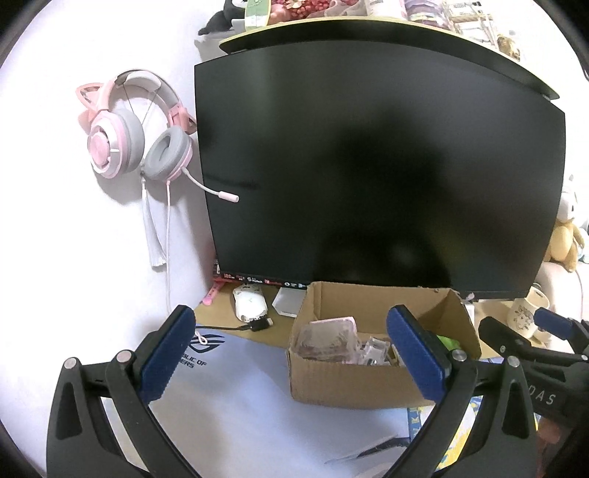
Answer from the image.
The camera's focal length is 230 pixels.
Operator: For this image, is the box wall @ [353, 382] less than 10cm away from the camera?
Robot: No.
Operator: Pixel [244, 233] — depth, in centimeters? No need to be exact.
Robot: 34cm.
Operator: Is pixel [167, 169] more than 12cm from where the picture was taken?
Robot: Yes.
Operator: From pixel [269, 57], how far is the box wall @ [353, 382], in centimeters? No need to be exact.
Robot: 40cm.
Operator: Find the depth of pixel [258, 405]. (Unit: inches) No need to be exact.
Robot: 10in.
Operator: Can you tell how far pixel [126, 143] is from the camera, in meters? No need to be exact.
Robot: 0.21m.
